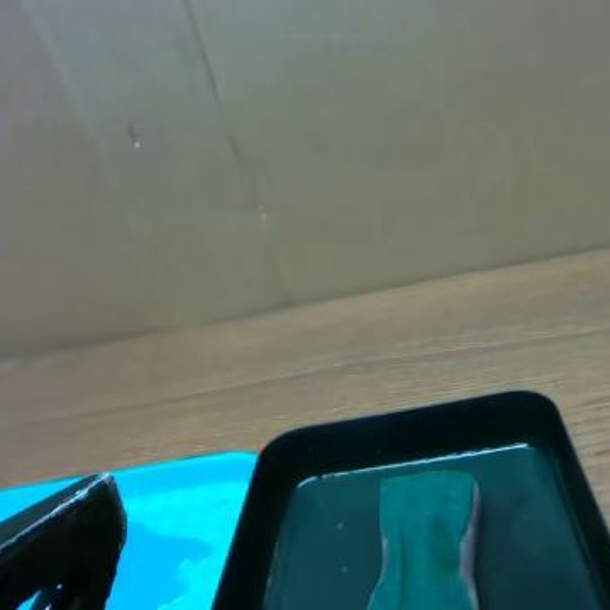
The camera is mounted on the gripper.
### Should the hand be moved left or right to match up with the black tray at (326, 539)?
left

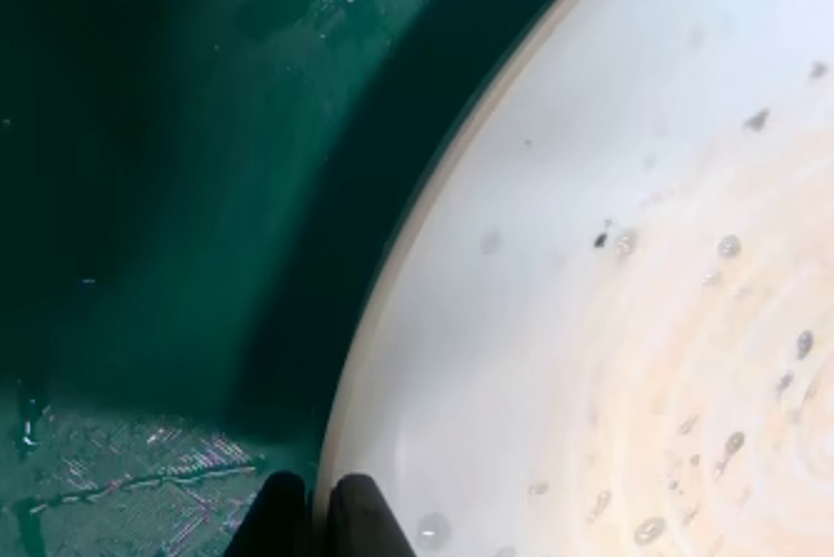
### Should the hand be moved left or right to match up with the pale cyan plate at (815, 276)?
right

